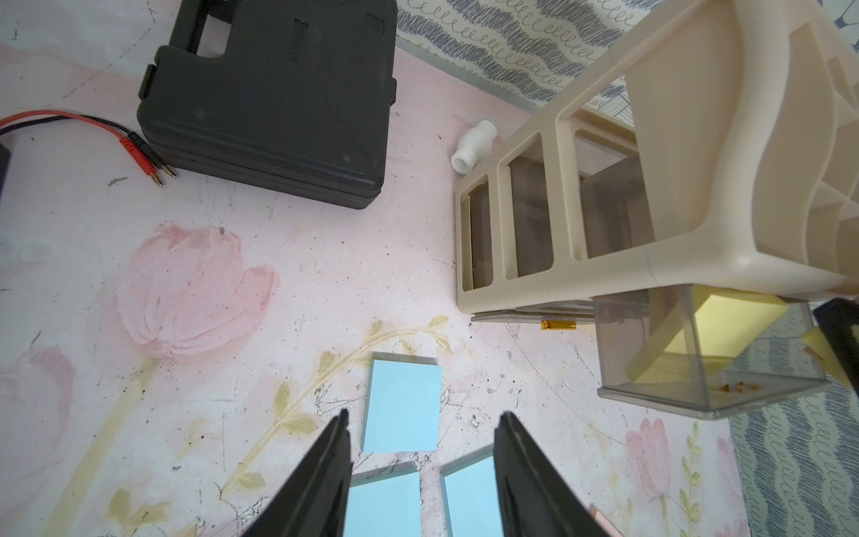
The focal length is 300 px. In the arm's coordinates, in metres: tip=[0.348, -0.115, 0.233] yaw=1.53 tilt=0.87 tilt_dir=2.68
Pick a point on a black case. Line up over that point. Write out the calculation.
Black case: at (273, 114)
Where the gripper would land: (323, 386)
Error right in the picture ≈ -0.070 m
Error up in the picture ≈ 0.202 m
Picture right, in the arm's axes = (cos(yaw), sin(yaw)) = (cos(1.53), sin(1.53)) = (0.041, 0.999)
Picture up, in the arm's axes = (-sin(yaw), cos(yaw)) = (-0.999, 0.041)
Move = error right × picture right + error up × picture up = -0.070 × (0.041, 0.999) + 0.202 × (-0.999, 0.041) = (-0.205, -0.062) m
Target = tip + move = (0.348, -0.115) + (-0.205, -0.062) = (0.143, -0.177) m
Distance to move = √((-0.205)² + (-0.062)²) = 0.214 m
Lined up to begin with (within 0.02 m)? 0.214 ≥ 0.02, so no
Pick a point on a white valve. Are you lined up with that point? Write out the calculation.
White valve: at (475, 142)
Where the gripper would land: (323, 386)
Error right in the picture ≈ 0.155 m
Error up in the picture ≈ 0.272 m
Picture right, in the arm's axes = (cos(yaw), sin(yaw)) = (cos(1.53), sin(1.53)) = (0.041, 0.999)
Picture up, in the arm's axes = (-sin(yaw), cos(yaw)) = (-0.999, 0.041)
Move = error right × picture right + error up × picture up = 0.155 × (0.041, 0.999) + 0.272 × (-0.999, 0.041) = (-0.265, 0.166) m
Target = tip + move = (0.348, -0.115) + (-0.265, 0.166) = (0.083, 0.051) m
Distance to move = √((-0.265)² + 0.166²) = 0.313 m
Lined up (within 0.02 m)? 0.313 ≥ 0.02, so no
